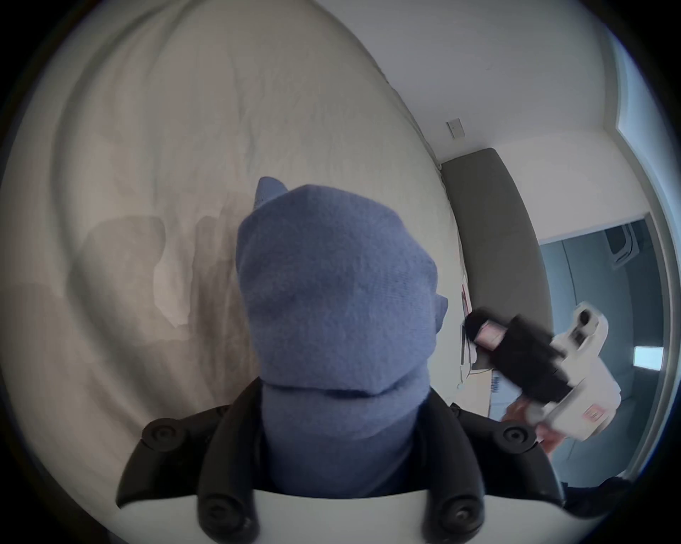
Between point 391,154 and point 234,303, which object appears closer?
point 234,303

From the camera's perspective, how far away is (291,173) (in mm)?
137

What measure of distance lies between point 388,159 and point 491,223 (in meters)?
1.105

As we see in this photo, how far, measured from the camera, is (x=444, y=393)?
1.269 feet

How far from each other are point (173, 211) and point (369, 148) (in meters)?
0.276

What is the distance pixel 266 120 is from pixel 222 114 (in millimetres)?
38

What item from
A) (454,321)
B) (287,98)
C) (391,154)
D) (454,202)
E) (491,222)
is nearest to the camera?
(287,98)

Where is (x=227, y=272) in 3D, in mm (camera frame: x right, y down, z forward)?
(-60, 0, 95)

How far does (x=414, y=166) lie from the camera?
493 mm

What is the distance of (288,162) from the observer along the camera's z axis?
0.136 metres

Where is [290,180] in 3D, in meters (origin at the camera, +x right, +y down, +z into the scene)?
(-0.037, -0.068, 0.135)

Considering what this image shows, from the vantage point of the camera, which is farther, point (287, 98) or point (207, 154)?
point (287, 98)

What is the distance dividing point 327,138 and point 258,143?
9.7 centimetres

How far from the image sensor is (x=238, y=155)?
0.337 feet

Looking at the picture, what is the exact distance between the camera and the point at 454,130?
105.3cm

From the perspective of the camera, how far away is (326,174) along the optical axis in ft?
0.559

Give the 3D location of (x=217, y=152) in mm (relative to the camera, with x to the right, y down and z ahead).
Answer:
(-73, -72, 92)

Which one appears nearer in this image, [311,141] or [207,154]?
[207,154]

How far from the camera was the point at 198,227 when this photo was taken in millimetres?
84

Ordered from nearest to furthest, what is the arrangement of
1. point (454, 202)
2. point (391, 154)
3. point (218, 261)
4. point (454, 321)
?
point (218, 261) → point (391, 154) → point (454, 321) → point (454, 202)

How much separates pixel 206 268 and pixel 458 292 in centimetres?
78.2

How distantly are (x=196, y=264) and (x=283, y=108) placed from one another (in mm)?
155

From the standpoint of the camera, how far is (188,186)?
79mm
